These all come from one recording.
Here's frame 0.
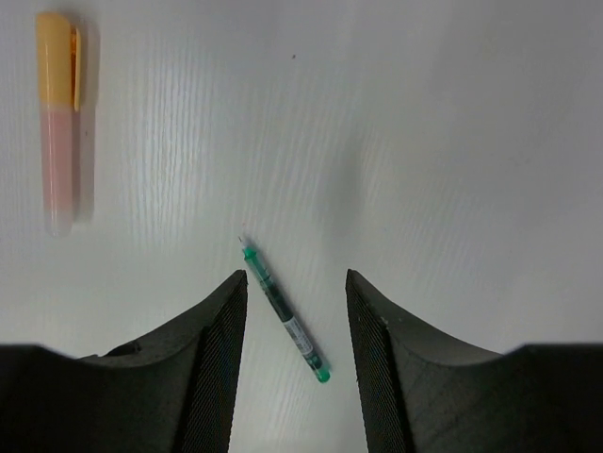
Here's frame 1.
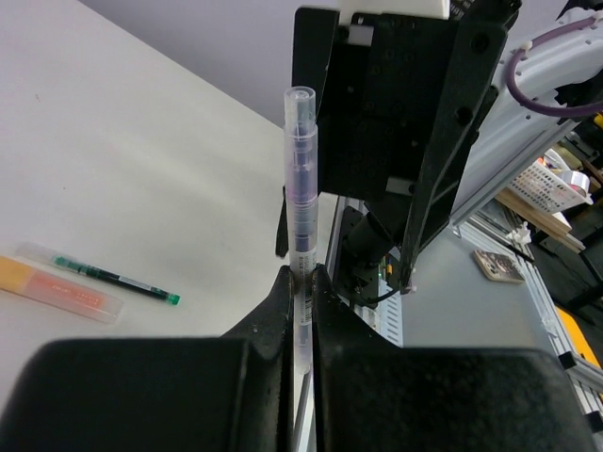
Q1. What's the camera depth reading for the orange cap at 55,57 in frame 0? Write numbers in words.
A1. eighteen centimetres

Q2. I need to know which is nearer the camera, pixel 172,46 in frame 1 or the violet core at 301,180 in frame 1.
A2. the violet core at 301,180 in frame 1

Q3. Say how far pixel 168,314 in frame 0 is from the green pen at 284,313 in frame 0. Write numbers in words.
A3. eight centimetres

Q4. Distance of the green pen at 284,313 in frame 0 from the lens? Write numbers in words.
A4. twenty-five centimetres

